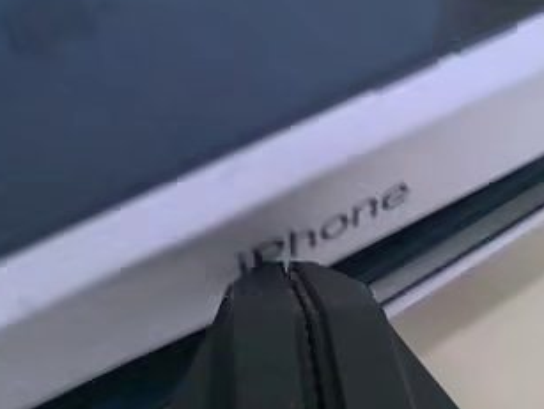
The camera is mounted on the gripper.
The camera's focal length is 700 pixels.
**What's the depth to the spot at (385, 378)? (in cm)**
6.9 centimeters

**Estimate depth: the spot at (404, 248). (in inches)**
4.9 inches

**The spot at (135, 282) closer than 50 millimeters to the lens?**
nope

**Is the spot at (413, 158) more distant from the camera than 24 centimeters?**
nope

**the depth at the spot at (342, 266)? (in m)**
0.122 meters

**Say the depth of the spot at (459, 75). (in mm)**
100 millimeters

